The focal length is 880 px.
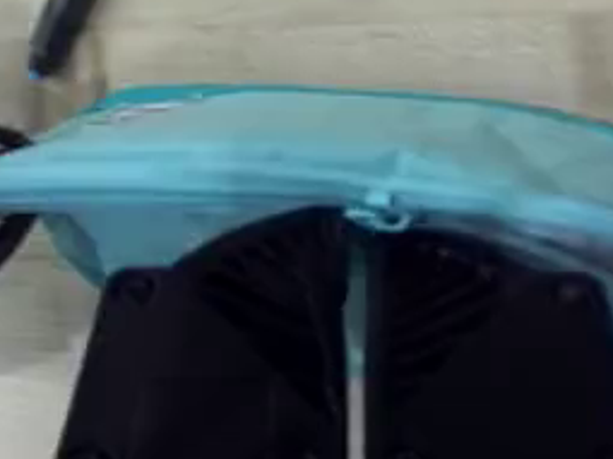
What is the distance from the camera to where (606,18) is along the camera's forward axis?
0.26 meters

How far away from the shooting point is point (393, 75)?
0.29 meters

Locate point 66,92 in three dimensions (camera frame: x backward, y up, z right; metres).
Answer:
(-0.355, 0.055, -0.096)

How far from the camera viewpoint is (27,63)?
0.36 meters

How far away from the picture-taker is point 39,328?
1.194 feet

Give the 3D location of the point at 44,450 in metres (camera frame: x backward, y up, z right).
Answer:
(-0.363, -0.087, -0.103)

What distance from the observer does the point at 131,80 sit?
34.0cm

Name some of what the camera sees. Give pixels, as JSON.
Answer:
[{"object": "bag", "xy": [361, 167]}]

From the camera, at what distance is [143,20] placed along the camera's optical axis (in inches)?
13.29

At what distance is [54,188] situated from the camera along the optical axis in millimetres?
216

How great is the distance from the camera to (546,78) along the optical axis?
10.48 inches
